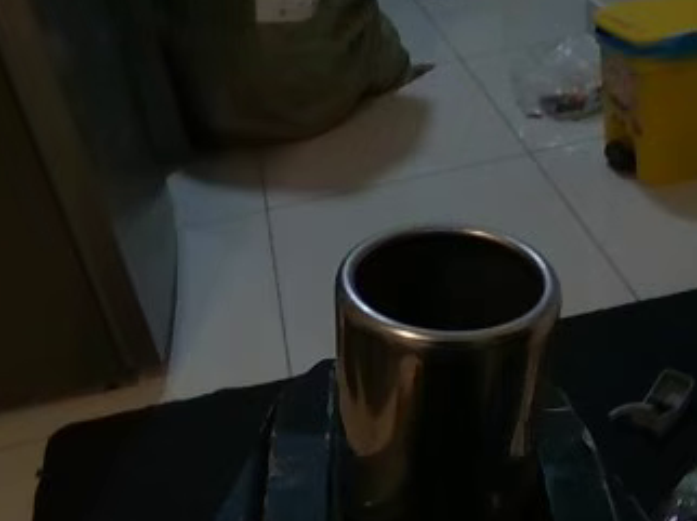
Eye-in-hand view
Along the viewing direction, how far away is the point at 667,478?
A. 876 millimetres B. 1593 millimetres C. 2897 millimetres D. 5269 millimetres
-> A.
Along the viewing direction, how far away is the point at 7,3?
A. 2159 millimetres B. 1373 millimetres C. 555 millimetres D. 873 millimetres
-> D.
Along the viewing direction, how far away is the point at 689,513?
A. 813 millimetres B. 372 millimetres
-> A.
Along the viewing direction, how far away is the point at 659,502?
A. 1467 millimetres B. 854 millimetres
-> B.
